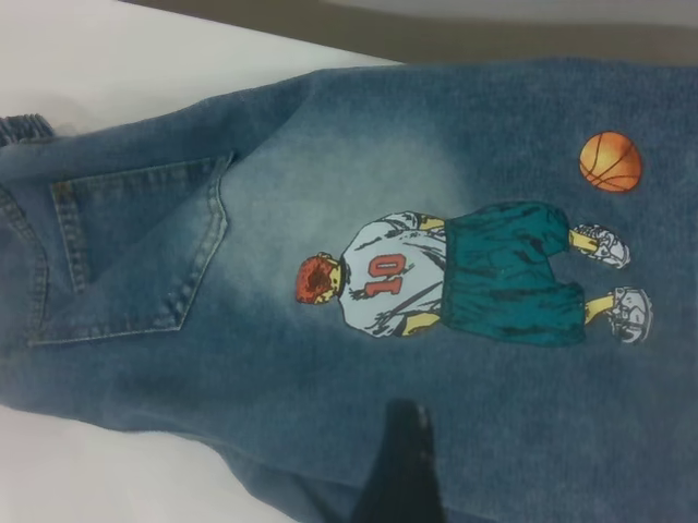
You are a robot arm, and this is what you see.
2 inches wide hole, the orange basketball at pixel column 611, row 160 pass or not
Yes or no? yes
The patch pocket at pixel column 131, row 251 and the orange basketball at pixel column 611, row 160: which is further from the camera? the patch pocket
